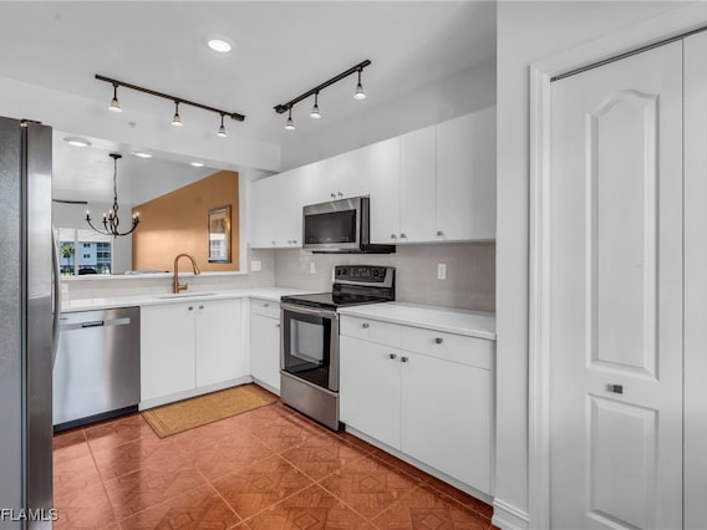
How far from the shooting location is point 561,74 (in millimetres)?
1514

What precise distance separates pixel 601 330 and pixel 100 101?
3.75m

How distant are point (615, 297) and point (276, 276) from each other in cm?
373

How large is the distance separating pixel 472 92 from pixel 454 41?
39 centimetres

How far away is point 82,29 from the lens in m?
2.15

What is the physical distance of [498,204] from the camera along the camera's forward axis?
68.2 inches

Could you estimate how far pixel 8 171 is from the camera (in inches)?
49.6

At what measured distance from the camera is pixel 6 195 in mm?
1263

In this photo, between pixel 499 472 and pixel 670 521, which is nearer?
pixel 670 521

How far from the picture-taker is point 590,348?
1454mm

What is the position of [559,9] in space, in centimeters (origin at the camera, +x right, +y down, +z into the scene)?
(86, -106, 151)

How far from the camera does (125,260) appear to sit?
32.4 feet

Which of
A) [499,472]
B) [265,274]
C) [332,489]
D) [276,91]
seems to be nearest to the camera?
[499,472]

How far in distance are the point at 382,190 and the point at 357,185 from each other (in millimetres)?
284

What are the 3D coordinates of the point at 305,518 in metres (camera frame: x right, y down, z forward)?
(-0.23, 1.23, 1.82)

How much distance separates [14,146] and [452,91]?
7.83 ft

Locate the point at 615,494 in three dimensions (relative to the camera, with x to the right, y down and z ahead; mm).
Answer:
(1017, 890, 1399)

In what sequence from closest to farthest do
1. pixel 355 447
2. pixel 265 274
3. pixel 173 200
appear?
1. pixel 355 447
2. pixel 265 274
3. pixel 173 200

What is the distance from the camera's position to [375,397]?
2363 millimetres

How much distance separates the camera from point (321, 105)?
10.4 feet

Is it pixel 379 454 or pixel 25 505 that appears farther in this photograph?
pixel 379 454

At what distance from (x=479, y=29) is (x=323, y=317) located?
205 cm
